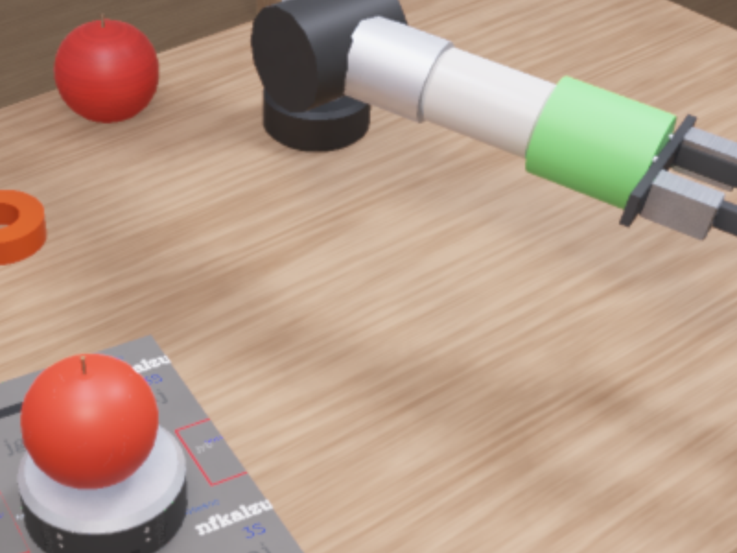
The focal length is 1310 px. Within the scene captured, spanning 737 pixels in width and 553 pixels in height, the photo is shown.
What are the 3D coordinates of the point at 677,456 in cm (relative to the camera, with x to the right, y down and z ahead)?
(17.6, 10.3, 77.0)

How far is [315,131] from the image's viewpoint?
3.277ft

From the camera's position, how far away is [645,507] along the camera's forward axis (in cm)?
73.6

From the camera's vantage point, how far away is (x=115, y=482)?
0.619 metres

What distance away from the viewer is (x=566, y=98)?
2.389 feet

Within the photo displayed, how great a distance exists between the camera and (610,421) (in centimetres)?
79.0

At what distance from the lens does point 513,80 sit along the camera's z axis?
29.30 inches

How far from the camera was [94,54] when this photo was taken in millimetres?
985

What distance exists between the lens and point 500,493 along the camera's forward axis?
2.422ft

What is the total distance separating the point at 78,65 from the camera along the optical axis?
0.987m
